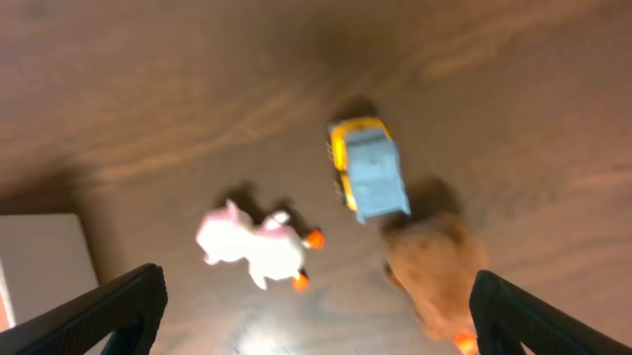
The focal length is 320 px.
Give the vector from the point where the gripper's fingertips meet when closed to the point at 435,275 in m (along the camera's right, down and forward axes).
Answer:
(0.105, 0.050, 0.176)

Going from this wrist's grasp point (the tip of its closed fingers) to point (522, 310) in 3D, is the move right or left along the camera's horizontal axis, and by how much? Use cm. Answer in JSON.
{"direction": "right", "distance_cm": 4.7}

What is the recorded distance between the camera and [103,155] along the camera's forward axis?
36.8 centimetres

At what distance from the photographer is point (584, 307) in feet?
1.10

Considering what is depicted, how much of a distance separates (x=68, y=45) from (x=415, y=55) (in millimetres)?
413

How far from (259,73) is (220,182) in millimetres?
134

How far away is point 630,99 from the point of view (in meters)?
0.36

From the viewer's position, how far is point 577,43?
36.5 centimetres

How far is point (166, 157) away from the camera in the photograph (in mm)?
365

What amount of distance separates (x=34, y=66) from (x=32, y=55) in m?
0.01

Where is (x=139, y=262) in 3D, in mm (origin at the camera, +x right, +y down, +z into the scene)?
(-193, 97, 354)

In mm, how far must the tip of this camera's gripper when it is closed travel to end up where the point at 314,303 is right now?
269

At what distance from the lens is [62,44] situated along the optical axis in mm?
383

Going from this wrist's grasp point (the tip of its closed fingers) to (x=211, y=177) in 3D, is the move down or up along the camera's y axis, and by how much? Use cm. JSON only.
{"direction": "up", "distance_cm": 3.3}

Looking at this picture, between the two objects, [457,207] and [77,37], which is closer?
[457,207]

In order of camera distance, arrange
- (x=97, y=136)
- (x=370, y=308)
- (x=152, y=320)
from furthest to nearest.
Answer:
1. (x=97, y=136)
2. (x=370, y=308)
3. (x=152, y=320)

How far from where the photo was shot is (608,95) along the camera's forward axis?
0.36 meters

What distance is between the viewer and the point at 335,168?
1.174 feet

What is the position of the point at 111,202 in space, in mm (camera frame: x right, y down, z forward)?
(-230, 30, 362)

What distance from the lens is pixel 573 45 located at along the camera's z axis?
0.36m

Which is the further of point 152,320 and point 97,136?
point 97,136

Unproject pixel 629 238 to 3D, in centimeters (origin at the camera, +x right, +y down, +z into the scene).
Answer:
(33.9, 6.7, 34.0)

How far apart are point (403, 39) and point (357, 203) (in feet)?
0.69

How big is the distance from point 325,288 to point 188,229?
0.541 feet

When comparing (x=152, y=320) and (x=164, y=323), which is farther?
(x=164, y=323)

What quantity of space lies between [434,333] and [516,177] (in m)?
0.19

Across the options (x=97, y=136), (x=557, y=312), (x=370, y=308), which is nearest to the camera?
(x=557, y=312)
